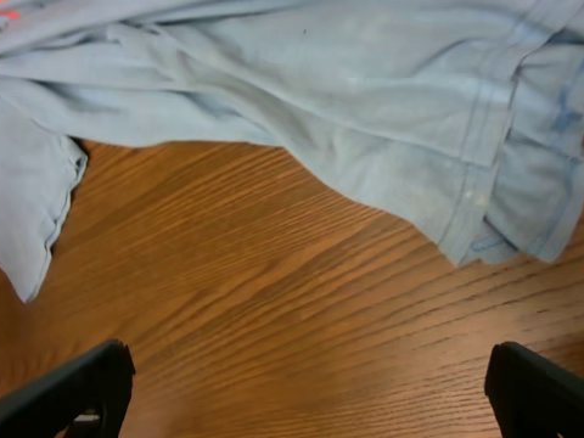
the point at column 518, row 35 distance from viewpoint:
7.6 inches
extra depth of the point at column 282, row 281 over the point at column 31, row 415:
8.8 inches
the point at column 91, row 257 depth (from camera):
14.7 inches
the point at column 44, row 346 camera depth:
17.4 inches
